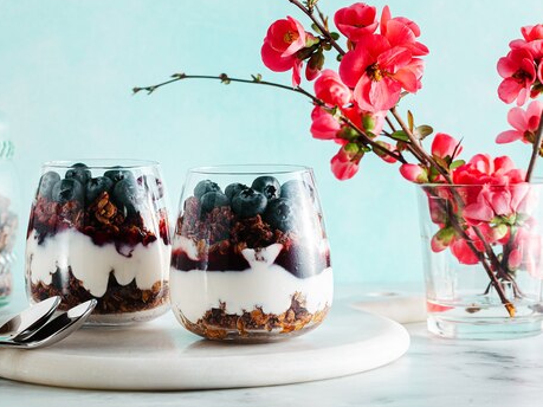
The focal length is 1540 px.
estimated width of the dessert glass with parfait at (250,253) (metres): 0.088
